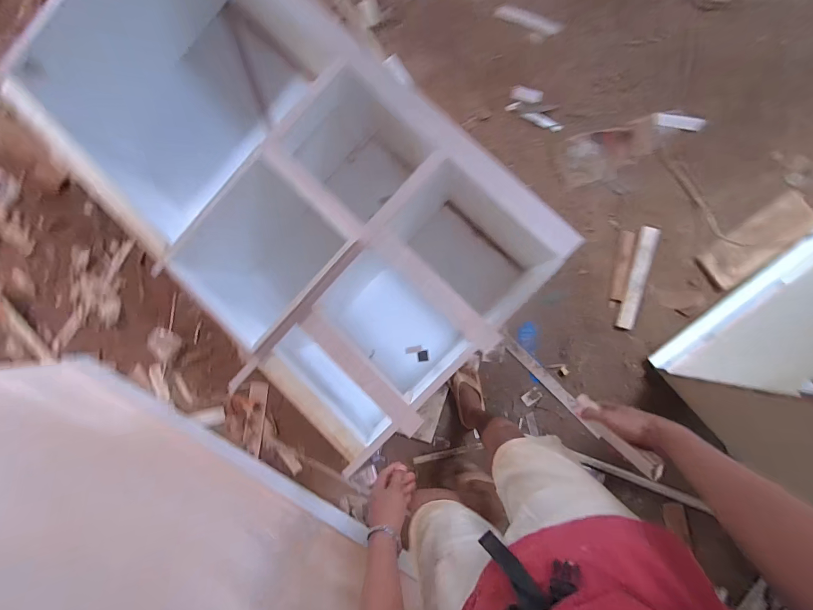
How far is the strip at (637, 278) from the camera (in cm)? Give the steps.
Opposite edges: (651, 226), (623, 330)
Physical span ≈ 38.4 cm
Span in pixels = sqrt((651 - 623)^2 + (330 - 226)^2) = 108 px
Focal length ≈ 340 px
Distance from the camera = focal length * physical span / span in pixels = 340 * 38.4 / 108 = 120.9 cm
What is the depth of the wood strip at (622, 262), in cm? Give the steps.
Opposite edges: (628, 230), (616, 303)
Physical span ≈ 26.8 cm
Span in pixels = sqrt((628 - 616)^2 + (303 - 230)^2) = 74 px
Distance from the camera = focal length * physical span / span in pixels = 340 * 26.8 / 74 = 123.1 cm
